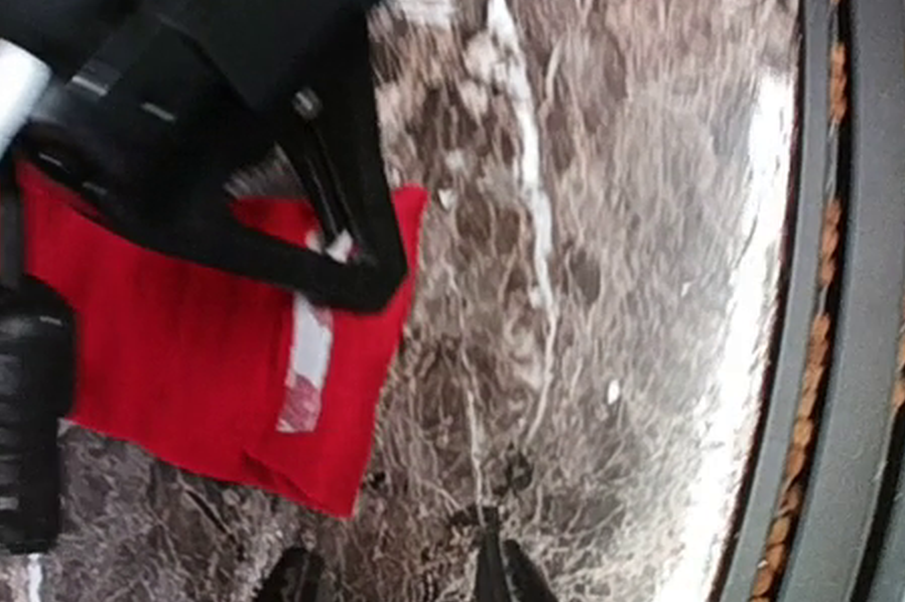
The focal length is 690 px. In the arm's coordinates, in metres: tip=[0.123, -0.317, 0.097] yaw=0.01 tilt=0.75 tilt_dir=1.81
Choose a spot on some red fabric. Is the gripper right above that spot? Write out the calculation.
Red fabric: at (186, 343)
Spot straight below the gripper: (465, 498)
Gap right in the image ≈ -0.077 m
Gap up in the image ≈ 0.044 m
Image right, in the arm's axes = (cos(yaw), sin(yaw)) = (cos(0.01), sin(0.01)) = (1.000, 0.010)
Image up, in the arm's axes = (-sin(yaw), cos(yaw)) = (-0.010, 1.000)
Move = gap right × image right + gap up × image up = -0.077 × (1.000, 0.010) + 0.044 × (-0.010, 1.000) = (-0.077, 0.043) m
New position = tip + move = (0.123, -0.317) + (-0.077, 0.043) = (0.046, -0.274) m
Distance to move = √((-0.077)² + 0.043²) = 0.088 m
Lined up (within 0.02 m)? 0.088 ≥ 0.02, so no
